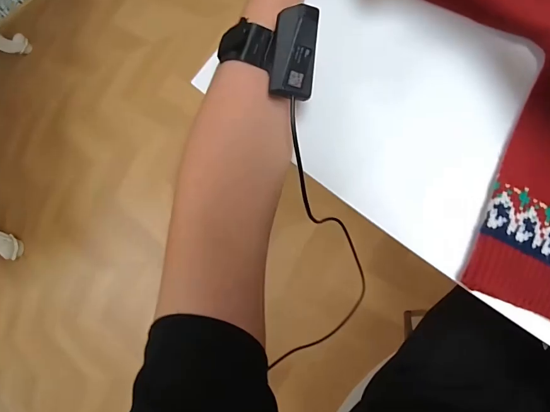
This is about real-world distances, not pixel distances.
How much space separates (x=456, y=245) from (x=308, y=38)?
0.650 feet

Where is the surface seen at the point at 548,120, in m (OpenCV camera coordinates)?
(0.229, -0.068, 0.260)

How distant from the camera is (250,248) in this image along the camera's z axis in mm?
291

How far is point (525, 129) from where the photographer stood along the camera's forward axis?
10.47 inches

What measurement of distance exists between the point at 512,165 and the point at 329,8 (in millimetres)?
229

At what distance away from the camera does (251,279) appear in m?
0.289

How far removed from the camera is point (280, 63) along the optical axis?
0.274 meters

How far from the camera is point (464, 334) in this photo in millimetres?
376

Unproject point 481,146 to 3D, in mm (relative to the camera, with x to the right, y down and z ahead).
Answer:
(168, -47, 282)

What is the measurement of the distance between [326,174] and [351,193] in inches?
1.08

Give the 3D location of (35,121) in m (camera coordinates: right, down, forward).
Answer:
(-1.292, -0.381, 1.723)

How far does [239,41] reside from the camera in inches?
11.55

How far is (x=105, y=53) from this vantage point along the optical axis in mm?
1499

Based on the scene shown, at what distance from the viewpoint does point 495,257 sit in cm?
25.7

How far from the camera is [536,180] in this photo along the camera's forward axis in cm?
25.8
